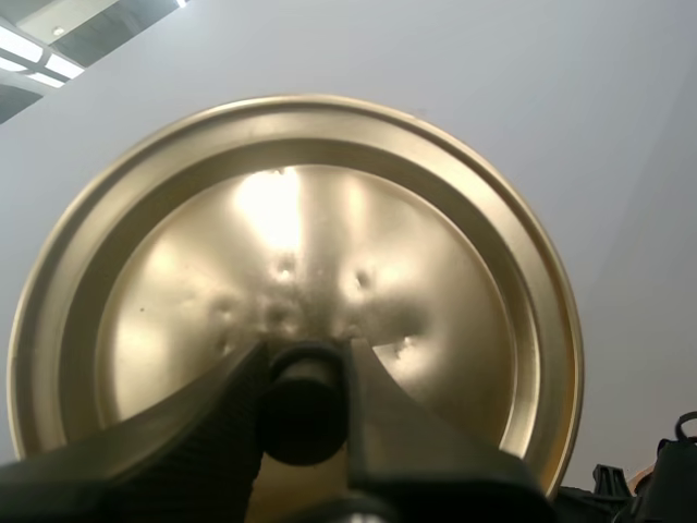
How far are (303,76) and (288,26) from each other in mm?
47

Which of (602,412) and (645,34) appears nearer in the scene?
(645,34)

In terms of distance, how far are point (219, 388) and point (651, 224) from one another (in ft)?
1.887

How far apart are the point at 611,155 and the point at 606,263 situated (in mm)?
127

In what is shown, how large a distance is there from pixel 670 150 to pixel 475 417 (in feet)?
1.636

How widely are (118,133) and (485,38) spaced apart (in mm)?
378

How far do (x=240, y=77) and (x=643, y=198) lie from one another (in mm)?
474

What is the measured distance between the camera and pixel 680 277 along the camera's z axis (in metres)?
0.537

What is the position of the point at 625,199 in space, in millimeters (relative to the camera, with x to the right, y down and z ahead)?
(316, -71, 493)

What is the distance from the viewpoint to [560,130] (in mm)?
457

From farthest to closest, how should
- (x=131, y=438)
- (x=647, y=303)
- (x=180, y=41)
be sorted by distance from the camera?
(x=647, y=303) > (x=180, y=41) > (x=131, y=438)

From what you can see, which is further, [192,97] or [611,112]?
[611,112]

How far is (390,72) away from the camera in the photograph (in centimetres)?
41.1

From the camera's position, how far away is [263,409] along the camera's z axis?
0.113 meters

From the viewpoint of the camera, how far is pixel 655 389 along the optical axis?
1.885ft

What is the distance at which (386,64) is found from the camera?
0.409 meters

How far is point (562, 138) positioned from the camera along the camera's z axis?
0.460 metres

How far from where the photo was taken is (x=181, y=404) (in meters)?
0.084

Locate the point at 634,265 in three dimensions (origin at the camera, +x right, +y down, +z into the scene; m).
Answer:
(0.343, 0.006, 0.517)

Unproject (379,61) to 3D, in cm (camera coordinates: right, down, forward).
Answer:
(2.2, -19.2, 40.7)

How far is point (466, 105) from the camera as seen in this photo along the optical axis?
428 mm

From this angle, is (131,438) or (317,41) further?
(317,41)

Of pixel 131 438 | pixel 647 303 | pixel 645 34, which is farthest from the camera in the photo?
pixel 647 303
